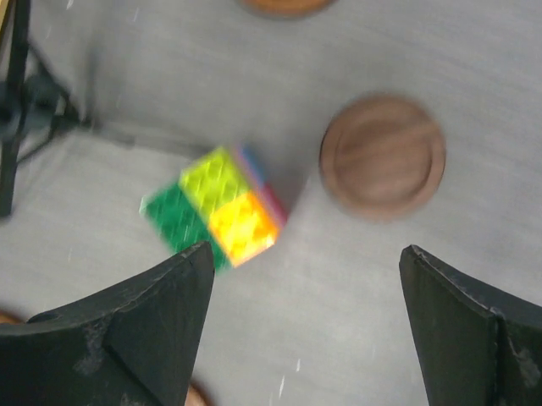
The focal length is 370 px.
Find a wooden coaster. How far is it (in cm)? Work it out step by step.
Position in the image: (384, 152)
Edge pixels: (339, 113), (427, 201)
Apparent size = √((427 - 339)² + (201 - 113)²) = 124 px
Actual size ≈ 8.9 cm
Distance from the camera = focal length × actual size / apparent size = 370 × 8.9 / 124 = 26.6 cm
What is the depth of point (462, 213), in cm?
27.3
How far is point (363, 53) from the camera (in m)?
0.256
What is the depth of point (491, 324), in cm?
7.3
